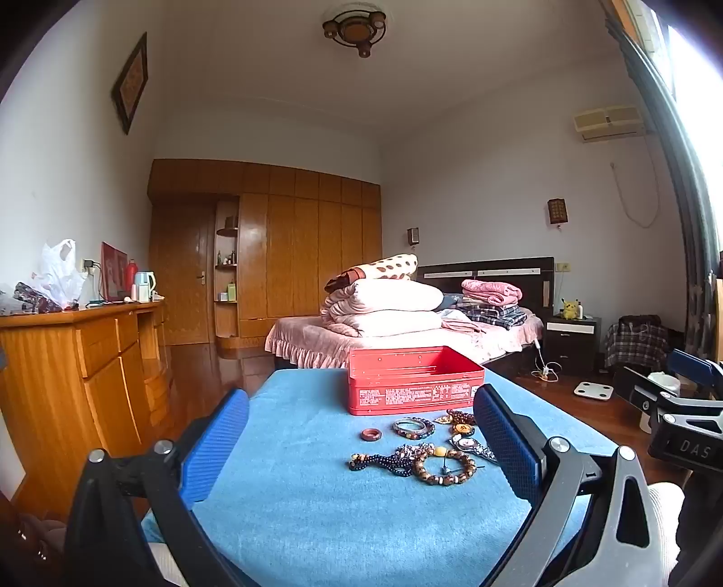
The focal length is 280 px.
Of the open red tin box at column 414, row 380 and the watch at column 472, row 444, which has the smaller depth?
the watch
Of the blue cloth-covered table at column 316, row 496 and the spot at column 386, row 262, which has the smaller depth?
the blue cloth-covered table at column 316, row 496
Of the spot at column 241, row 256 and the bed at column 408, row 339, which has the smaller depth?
the bed at column 408, row 339
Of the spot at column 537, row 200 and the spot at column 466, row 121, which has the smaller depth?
the spot at column 537, row 200
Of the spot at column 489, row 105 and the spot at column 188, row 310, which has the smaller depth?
the spot at column 489, row 105
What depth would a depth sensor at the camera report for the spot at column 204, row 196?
311 cm
